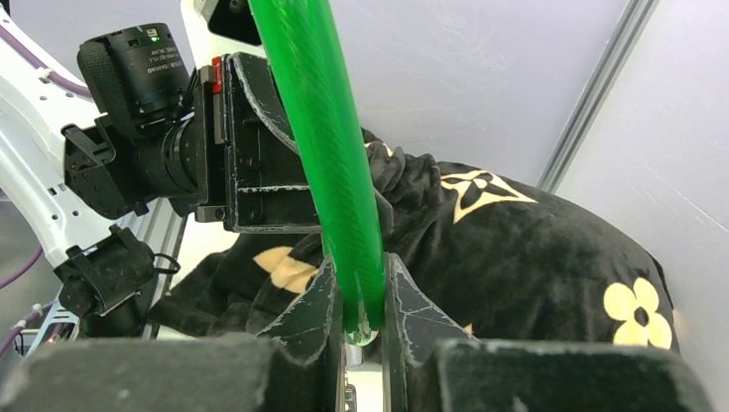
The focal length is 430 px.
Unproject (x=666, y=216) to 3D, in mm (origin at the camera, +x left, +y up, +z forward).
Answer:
(-471, -16, 657)

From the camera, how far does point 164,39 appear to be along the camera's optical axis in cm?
29.4

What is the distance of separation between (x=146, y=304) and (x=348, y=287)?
0.56m

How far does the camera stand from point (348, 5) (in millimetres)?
654

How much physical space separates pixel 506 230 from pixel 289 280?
0.28 meters

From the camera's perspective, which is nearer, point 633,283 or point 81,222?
point 81,222

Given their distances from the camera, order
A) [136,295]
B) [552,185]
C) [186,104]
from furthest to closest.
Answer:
[552,185] → [136,295] → [186,104]

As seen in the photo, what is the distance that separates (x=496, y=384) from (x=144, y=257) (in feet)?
1.72

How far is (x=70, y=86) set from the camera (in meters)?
0.36

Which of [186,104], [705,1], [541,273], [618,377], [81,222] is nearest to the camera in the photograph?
[618,377]

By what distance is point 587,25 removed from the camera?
72.6 cm

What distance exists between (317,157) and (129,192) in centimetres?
30.2

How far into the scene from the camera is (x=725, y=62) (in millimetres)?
584

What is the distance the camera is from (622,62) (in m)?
0.75

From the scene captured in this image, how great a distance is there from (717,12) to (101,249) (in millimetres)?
852

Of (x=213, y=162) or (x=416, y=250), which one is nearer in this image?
(x=213, y=162)

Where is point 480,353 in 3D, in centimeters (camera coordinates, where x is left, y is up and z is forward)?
(-0.9, -1.2, 3.3)

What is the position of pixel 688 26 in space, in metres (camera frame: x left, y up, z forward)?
(-0.488, 0.271, 0.636)

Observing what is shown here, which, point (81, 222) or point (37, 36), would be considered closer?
point (81, 222)

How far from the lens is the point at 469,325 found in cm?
50.7

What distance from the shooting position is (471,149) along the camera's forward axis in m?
0.85

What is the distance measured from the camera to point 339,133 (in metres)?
0.09

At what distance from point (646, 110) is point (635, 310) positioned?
1.255 feet
